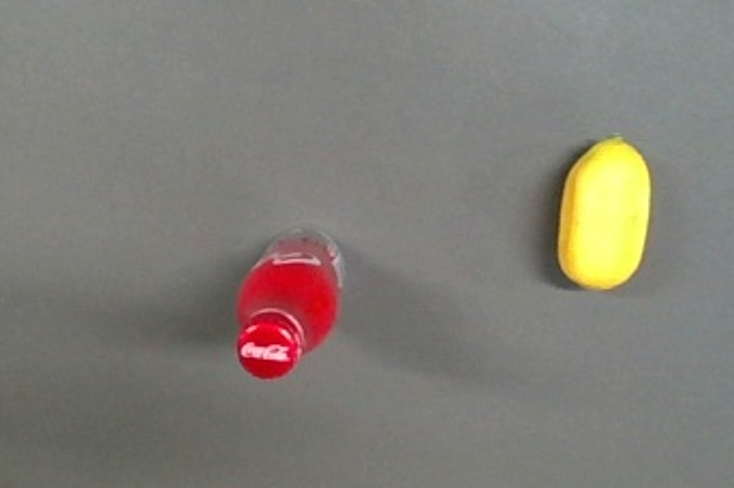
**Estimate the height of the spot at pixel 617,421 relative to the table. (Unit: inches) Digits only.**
0.0

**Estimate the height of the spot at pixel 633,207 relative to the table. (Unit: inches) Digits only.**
1.9

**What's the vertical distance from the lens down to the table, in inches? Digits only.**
20.4

